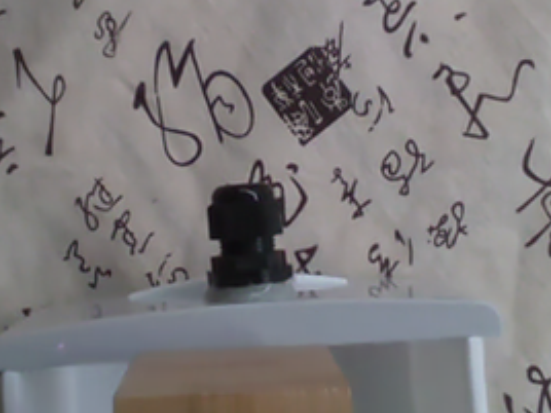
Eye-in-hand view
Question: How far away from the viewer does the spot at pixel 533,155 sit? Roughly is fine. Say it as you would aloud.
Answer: Three hundred eighty-two millimetres

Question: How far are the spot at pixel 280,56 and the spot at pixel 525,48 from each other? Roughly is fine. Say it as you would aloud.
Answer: One hundred millimetres

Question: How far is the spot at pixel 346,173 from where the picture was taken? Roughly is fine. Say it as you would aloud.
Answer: Three hundred seventy-eight millimetres

